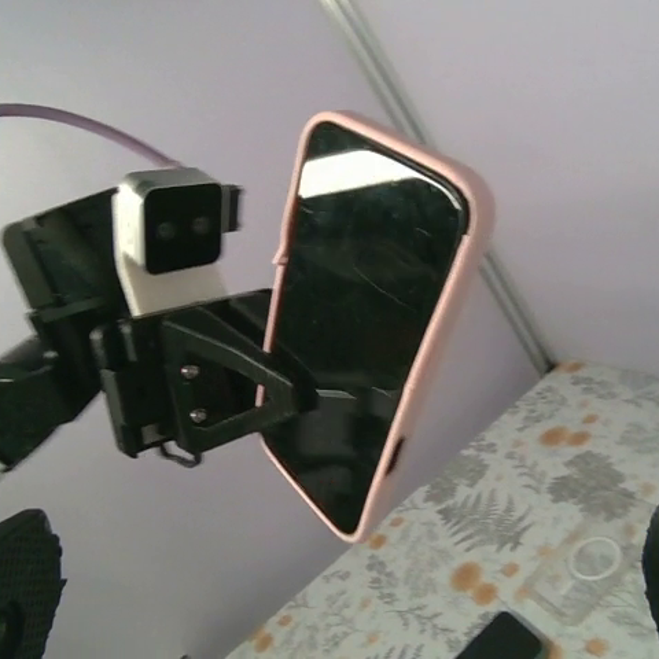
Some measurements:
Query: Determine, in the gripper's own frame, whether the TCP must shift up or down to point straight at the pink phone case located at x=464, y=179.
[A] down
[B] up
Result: B
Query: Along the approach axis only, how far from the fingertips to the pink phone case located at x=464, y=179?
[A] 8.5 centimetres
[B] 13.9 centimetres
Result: A
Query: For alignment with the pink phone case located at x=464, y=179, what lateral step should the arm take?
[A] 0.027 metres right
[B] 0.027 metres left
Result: A
